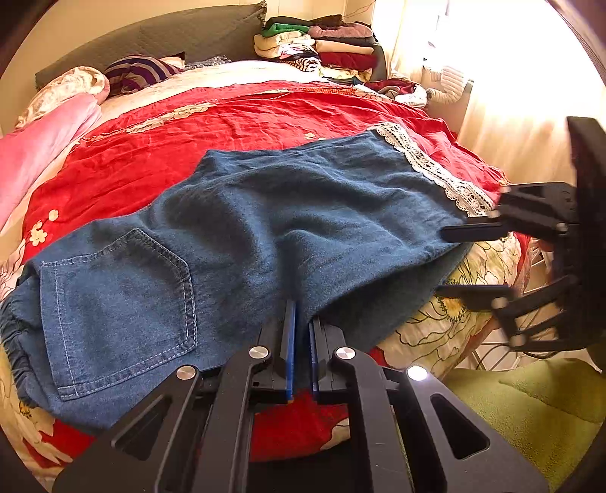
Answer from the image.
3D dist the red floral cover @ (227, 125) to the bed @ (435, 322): 0.382 m
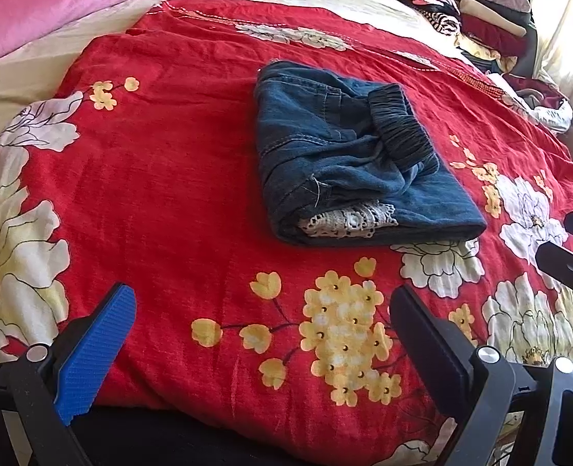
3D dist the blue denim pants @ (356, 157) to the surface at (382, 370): 0.142 m
